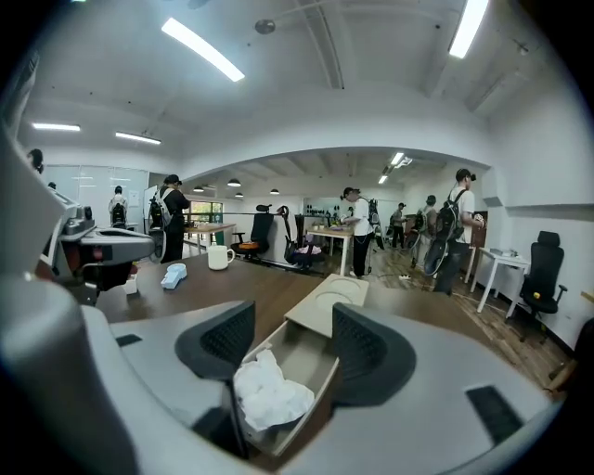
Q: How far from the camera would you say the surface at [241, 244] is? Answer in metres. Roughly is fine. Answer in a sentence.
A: The depth at the surface at [241, 244] is 2.1 m.
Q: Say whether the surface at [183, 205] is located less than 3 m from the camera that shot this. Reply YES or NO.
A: YES
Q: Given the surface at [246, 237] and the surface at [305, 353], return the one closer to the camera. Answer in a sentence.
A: Between the surface at [305, 353] and the surface at [246, 237], the nearer to the camera turns out to be the surface at [305, 353].
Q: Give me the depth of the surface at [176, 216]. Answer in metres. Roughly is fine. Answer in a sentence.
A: In camera coordinates, the surface at [176, 216] has a depth of 1.6 m.
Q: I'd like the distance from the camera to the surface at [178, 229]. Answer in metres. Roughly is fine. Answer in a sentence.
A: The surface at [178, 229] lies at roughly 1.6 m from the camera.
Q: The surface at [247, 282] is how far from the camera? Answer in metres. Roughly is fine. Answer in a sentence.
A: Measured from the camera, the surface at [247, 282] is 0.5 m away.
